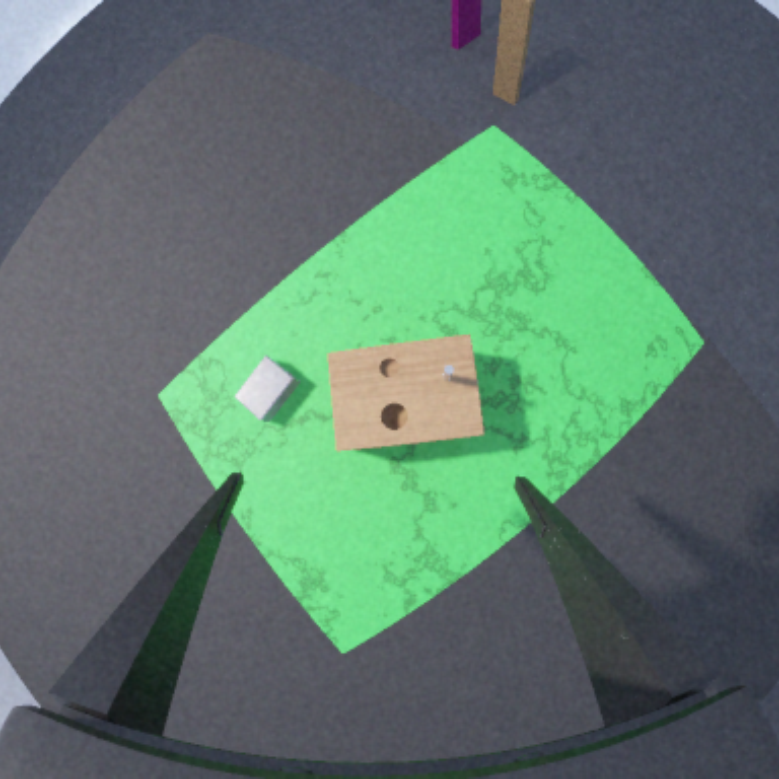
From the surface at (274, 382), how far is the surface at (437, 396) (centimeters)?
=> 11.5
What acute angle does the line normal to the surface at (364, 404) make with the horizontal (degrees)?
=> 90
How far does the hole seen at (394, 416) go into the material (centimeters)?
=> 1.2
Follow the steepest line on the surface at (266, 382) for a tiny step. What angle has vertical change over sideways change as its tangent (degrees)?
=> 0
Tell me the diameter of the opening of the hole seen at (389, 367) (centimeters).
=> 1.2
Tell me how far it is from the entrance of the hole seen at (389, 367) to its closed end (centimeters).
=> 0.5
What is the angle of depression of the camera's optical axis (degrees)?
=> 81
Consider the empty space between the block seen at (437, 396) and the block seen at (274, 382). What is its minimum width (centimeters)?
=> 3.2
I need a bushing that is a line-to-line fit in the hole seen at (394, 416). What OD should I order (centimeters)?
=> 1.6
